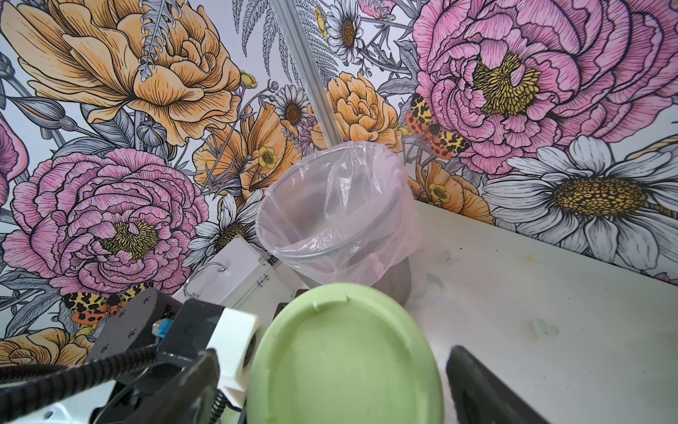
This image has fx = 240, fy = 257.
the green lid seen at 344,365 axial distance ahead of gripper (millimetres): 7
